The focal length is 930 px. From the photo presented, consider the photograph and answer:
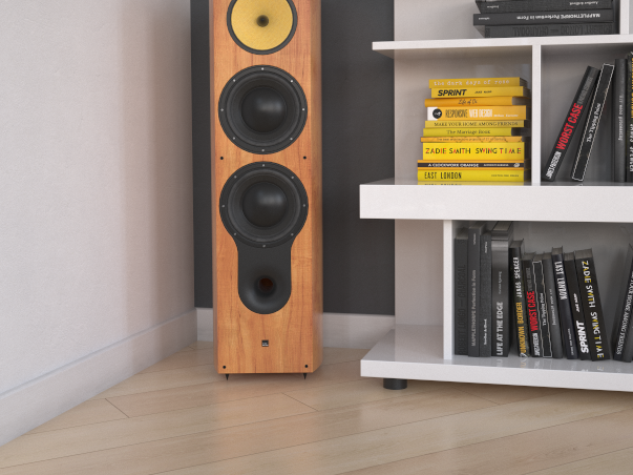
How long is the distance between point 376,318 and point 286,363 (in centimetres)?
44

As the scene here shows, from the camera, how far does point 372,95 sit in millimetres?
2650

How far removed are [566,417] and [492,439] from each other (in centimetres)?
23

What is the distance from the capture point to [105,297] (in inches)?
91.5

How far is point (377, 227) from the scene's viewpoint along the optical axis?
269 cm

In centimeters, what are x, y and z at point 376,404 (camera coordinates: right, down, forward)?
(14, 38, 216)

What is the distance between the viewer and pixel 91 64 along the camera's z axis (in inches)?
87.5

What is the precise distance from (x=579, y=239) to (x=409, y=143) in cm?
54

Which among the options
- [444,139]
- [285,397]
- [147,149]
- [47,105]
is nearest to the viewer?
[47,105]

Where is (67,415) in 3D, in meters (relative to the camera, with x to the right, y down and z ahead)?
(-0.55, 0.39, 2.10)

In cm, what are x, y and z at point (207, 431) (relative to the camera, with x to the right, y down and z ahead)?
(-23, 40, 198)

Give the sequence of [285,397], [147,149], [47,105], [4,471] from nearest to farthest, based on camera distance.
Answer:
[4,471] < [47,105] < [285,397] < [147,149]

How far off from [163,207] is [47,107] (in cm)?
64

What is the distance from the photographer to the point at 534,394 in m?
2.22

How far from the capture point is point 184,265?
2782 mm

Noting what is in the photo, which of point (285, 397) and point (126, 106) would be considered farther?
point (126, 106)

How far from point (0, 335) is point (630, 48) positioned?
1624 mm

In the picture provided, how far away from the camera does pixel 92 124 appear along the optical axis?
7.34ft

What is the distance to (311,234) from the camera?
7.60 feet

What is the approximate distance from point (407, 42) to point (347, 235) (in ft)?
2.15

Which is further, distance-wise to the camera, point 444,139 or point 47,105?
point 444,139

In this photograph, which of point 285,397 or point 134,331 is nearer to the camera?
point 285,397

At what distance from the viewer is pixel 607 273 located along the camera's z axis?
251 centimetres
